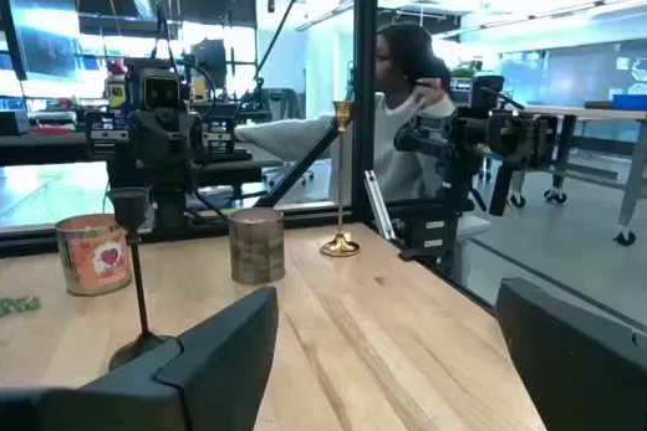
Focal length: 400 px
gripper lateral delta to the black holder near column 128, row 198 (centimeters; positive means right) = -19.1
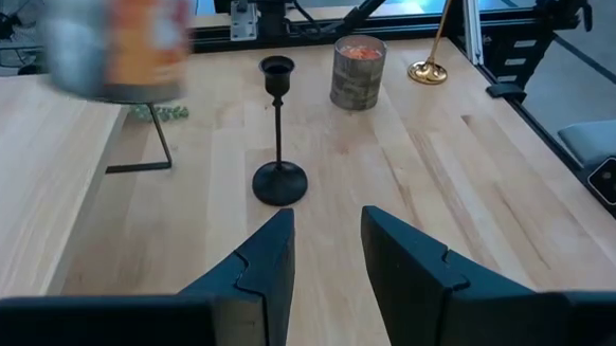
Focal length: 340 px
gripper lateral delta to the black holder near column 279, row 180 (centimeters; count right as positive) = -2.7
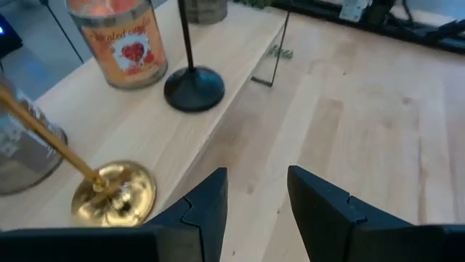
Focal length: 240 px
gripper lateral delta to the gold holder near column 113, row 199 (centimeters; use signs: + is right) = -10.1
